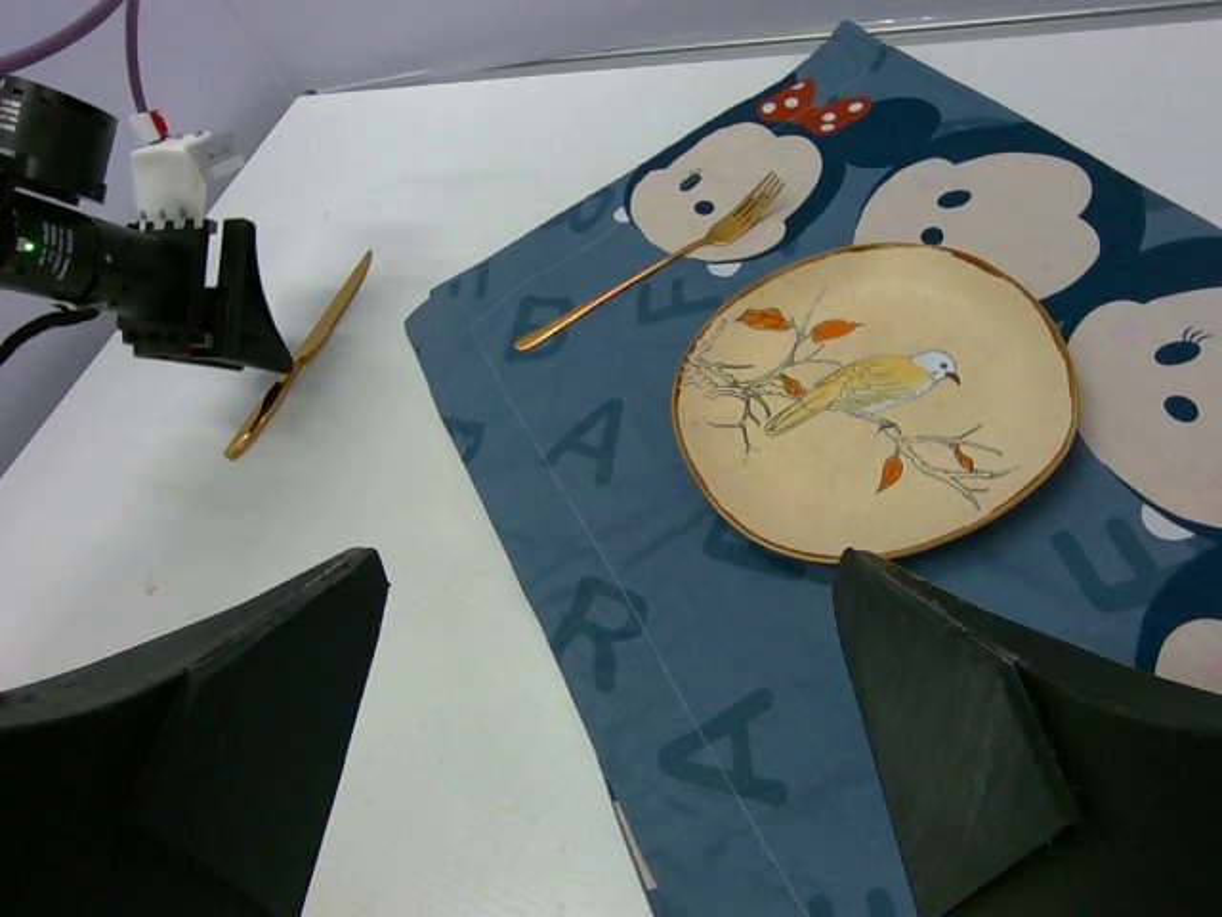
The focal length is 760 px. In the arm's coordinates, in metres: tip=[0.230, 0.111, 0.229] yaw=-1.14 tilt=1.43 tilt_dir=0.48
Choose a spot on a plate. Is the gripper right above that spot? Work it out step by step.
Plate: at (875, 400)
Spot straight below the gripper: (789, 766)
Offset right in the picture ≈ 0.069 m
Offset up in the picture ≈ 0.179 m
Picture right, in the arm's axes = (cos(yaw), sin(yaw)) = (cos(-1.14), sin(-1.14)) = (0.418, -0.909)
Picture up, in the arm's axes = (-sin(yaw), cos(yaw)) = (0.909, 0.418)
Move = offset right × picture right + offset up × picture up = 0.069 × (0.418, -0.909) + 0.179 × (0.909, 0.418) = (0.192, 0.012) m
New position = tip + move = (0.230, 0.111) + (0.192, 0.012) = (0.422, 0.123) m
Length of the move = √(0.192² + 0.012²) = 0.192 m
Lined up (within 0.02 m)? 0.192 ≥ 0.02, so no
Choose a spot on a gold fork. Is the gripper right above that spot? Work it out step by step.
Gold fork: at (745, 218)
Spot straight below the gripper: (789, 766)
Offset right in the picture ≈ 0.014 m, ignoring height (the point only appears left of the landing spot because of the viewpoint)
Offset up in the picture ≈ 0.351 m
Picture right, in the arm's axes = (cos(yaw), sin(yaw)) = (cos(-1.14), sin(-1.14)) = (0.418, -0.909)
Picture up, in the arm's axes = (-sin(yaw), cos(yaw)) = (0.909, 0.418)
Move = offset right × picture right + offset up × picture up = 0.014 × (0.418, -0.909) + 0.351 × (0.909, 0.418) = (0.325, 0.134) m
New position = tip + move = (0.230, 0.111) + (0.325, 0.134) = (0.555, 0.245) m
Length of the move = √(0.325² + 0.134²) = 0.352 m
Lined up (within 0.02 m)? 0.352 ≥ 0.02, so no
